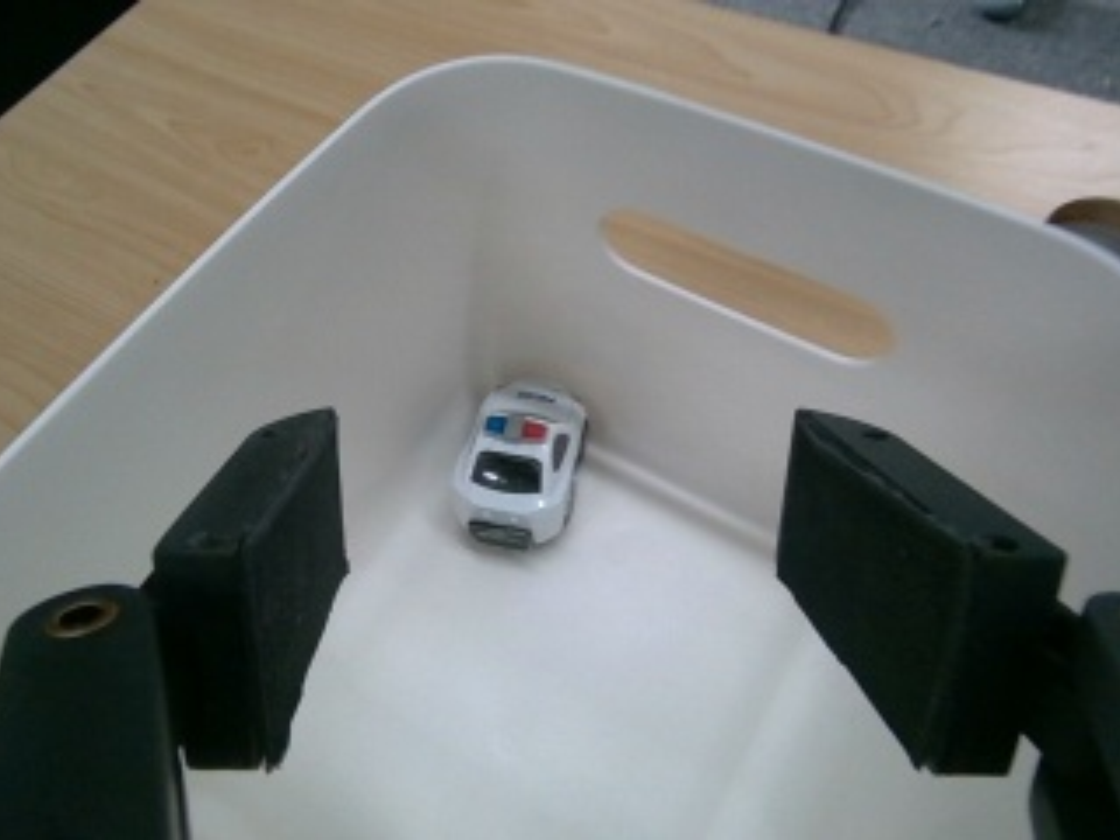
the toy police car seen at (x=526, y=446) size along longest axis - 0.062 metres
